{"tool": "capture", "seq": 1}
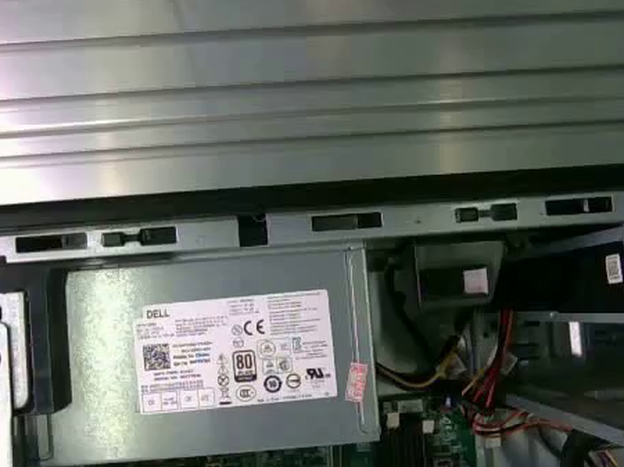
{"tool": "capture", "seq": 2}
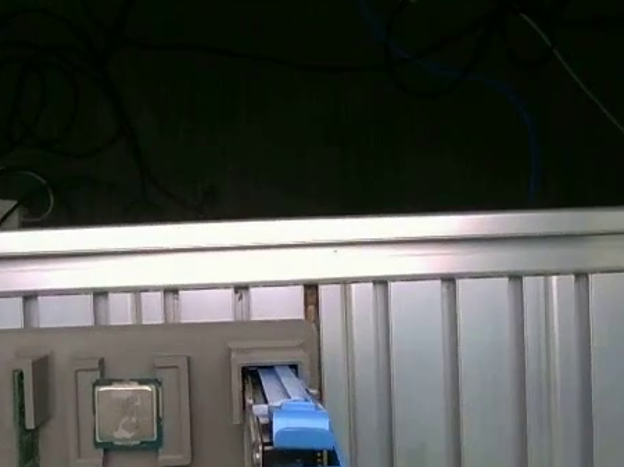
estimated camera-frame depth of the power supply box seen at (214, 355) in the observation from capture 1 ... 0.215 m.
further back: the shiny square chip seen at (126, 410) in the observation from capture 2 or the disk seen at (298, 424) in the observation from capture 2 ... The shiny square chip.
